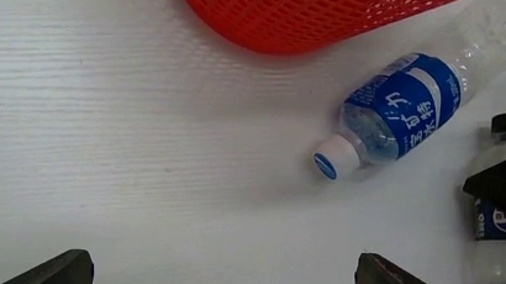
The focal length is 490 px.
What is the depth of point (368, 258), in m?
0.141
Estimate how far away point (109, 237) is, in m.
0.330
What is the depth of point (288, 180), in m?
0.376
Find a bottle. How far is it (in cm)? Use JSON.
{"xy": [398, 110], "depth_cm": 34.4}
